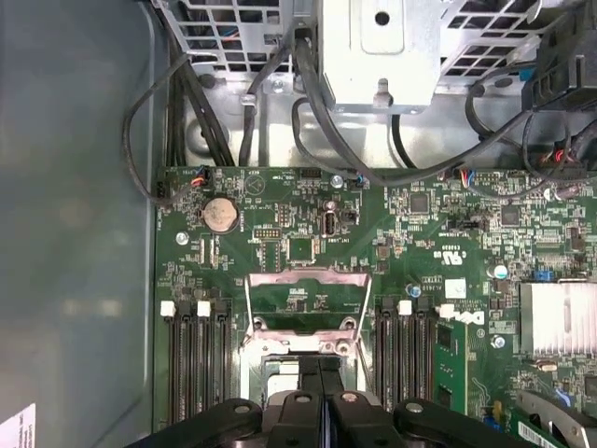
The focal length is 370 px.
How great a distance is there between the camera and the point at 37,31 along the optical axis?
0.12 meters

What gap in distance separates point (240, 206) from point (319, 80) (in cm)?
9.7

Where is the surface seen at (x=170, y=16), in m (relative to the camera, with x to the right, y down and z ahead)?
(-0.061, -0.103, 0.178)

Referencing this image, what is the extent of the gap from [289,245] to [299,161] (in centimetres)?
5.7

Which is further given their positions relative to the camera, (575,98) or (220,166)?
(220,166)

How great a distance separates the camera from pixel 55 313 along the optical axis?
13.2 centimetres

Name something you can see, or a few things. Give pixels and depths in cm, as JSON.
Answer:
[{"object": "finned heat sink", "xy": [559, 318], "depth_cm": 22.0}, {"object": "cpu cover", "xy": [308, 276], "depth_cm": 21.6}]

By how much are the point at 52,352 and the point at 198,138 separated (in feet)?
0.51

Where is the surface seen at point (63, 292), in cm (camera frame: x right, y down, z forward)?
(-8.7, 2.4, 13.7)

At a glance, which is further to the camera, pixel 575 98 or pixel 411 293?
pixel 411 293

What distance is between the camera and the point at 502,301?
22.7 cm

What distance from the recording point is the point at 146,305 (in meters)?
0.22

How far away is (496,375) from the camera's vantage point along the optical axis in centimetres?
22.7

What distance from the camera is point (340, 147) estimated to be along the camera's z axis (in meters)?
0.18

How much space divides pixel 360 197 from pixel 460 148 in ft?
0.26

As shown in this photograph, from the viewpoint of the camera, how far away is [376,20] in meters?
0.15

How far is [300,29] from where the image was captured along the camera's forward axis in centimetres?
17.0
